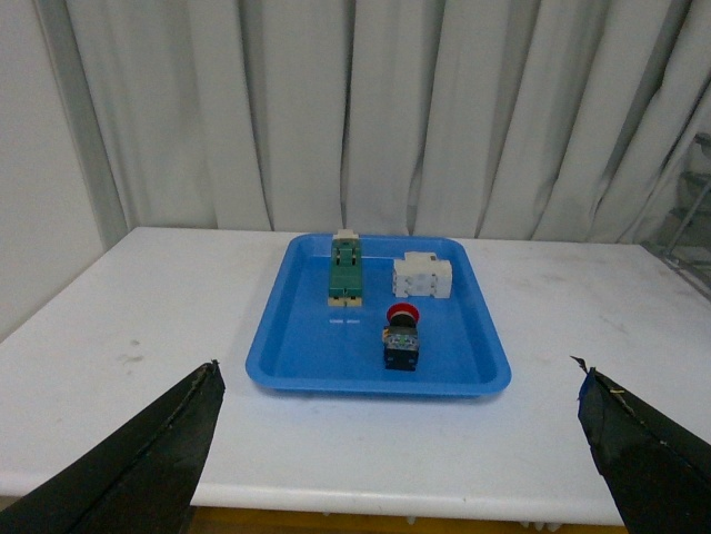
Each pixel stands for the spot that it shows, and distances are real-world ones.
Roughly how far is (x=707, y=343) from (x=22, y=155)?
853 mm

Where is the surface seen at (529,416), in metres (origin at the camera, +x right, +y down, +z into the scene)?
(0.167, 0.137, 0.423)

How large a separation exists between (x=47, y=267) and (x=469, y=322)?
55.0 centimetres

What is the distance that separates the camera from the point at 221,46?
579mm

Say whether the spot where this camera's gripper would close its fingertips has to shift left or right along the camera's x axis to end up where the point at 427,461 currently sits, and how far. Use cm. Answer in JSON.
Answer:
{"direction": "right", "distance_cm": 5.3}

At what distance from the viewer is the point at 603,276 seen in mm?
652

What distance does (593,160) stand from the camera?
643 millimetres

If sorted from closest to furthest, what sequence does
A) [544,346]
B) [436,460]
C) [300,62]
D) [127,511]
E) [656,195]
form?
[127,511] < [436,460] < [544,346] < [300,62] < [656,195]

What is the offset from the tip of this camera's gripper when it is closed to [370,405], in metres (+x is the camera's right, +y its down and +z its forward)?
(0.006, 0.107, 0.330)

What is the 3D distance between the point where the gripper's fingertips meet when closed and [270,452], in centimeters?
32.2

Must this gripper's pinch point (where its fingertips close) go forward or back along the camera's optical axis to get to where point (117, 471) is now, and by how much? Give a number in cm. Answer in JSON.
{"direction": "back", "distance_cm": 3.6}

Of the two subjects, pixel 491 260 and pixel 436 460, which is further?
pixel 491 260

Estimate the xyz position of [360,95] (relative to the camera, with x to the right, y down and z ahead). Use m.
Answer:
(0.007, -0.244, 0.605)

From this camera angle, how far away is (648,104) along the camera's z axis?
61.1 cm

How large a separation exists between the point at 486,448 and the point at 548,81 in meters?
0.481

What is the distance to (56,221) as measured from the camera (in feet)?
1.931

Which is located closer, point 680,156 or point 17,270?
point 17,270

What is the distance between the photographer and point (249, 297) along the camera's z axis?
0.587 m

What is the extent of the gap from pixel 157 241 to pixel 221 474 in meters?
0.465

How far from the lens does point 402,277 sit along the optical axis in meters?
0.578

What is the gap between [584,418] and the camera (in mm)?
98

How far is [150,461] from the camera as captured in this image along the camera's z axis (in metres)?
0.072

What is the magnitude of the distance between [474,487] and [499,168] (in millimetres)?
468

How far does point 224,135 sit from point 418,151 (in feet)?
0.938

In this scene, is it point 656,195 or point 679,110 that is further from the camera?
point 656,195

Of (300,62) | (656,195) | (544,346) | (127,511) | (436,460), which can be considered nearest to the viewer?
(127,511)

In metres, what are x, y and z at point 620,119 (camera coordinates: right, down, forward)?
(0.366, -0.212, 0.606)
